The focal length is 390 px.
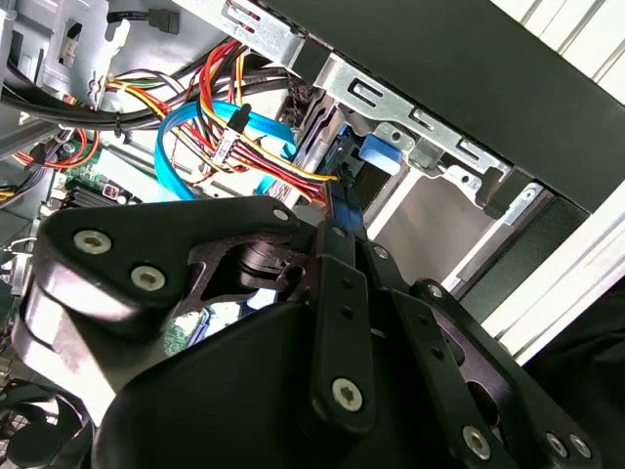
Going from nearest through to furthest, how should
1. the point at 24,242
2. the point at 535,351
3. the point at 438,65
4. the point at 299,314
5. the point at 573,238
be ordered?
the point at 299,314
the point at 438,65
the point at 24,242
the point at 573,238
the point at 535,351

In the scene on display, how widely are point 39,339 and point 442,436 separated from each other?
0.253 ft

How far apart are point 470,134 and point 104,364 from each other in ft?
0.42

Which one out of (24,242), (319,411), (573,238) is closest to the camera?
(319,411)

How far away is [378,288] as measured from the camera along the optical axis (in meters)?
0.11

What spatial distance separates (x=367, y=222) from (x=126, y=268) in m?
0.12

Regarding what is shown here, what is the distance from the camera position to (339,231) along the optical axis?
0.12 meters

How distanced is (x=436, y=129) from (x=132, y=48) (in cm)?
23.3

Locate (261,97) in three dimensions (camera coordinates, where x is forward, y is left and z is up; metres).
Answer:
(0.286, 0.037, 0.100)

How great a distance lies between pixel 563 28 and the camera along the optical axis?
276 mm

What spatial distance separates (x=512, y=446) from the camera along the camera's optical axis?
0.276 ft

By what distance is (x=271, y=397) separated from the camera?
0.219ft

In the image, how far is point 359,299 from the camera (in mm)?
91

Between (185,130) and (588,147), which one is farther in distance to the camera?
(185,130)

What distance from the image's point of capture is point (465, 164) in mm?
157

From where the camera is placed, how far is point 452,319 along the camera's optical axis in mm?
111

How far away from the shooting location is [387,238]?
301 mm

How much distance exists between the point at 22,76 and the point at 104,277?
17.4cm

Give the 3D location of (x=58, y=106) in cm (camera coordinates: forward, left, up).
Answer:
(21.6, 14.3, 7.1)

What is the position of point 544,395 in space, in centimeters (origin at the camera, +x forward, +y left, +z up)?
(9.3, -5.7, -4.0)

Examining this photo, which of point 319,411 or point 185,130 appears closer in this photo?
point 319,411

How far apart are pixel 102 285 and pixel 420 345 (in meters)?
0.06

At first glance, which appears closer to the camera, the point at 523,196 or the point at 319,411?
the point at 319,411
